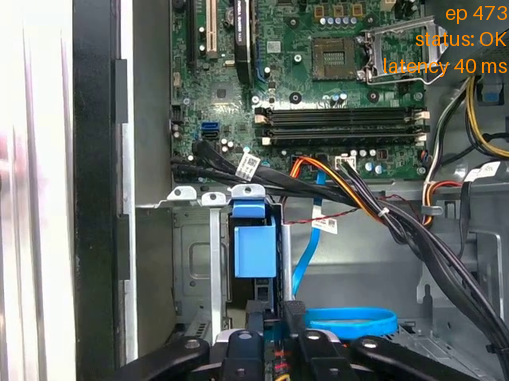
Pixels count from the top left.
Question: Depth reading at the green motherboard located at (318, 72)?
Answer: 30.7 cm

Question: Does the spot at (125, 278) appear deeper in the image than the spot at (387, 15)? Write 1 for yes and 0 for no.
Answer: 0

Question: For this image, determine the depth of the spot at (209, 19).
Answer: 30.0 cm

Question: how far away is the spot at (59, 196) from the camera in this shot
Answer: 32.9 cm

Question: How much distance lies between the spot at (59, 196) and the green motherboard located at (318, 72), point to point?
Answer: 29.5 cm

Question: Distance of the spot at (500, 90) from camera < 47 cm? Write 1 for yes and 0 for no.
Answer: 1

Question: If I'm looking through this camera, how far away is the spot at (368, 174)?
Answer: 30.4 cm

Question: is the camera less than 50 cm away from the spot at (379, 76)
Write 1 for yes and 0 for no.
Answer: 1

